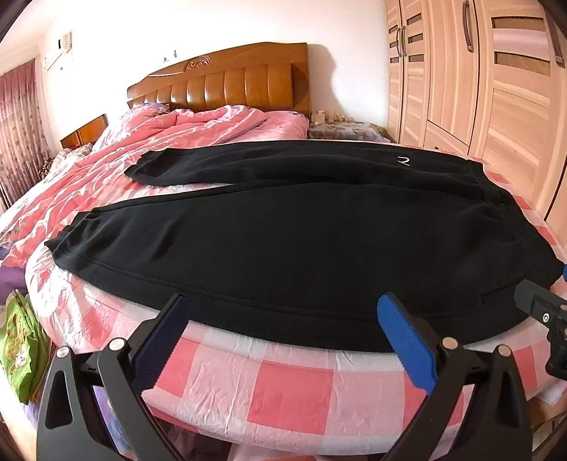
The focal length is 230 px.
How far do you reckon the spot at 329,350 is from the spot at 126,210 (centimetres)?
41.4

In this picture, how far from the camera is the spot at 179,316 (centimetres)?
9.6

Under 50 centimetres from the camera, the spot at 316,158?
Yes

